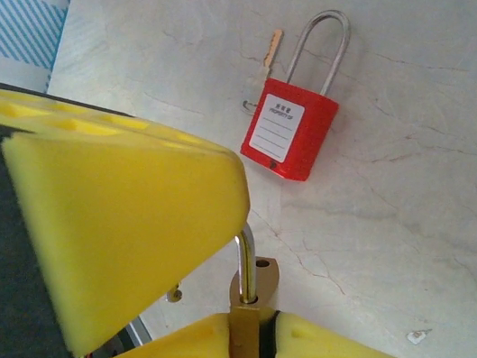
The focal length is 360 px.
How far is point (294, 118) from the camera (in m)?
0.18
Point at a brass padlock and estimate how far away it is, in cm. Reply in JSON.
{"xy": [255, 281], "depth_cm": 8.7}
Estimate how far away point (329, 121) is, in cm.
18.4
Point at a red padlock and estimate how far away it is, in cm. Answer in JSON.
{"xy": [293, 116], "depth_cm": 18.0}
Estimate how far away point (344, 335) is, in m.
0.18
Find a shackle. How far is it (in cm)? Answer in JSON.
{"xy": [337, 15], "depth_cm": 17.8}
